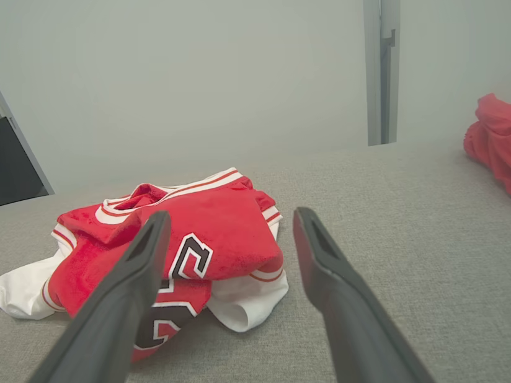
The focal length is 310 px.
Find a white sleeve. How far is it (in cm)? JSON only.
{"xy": [245, 295], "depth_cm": 22.7}
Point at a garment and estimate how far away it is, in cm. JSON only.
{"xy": [224, 272], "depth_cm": 19.3}
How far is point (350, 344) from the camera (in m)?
0.063
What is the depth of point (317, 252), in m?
0.085
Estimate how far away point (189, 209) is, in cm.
23.1
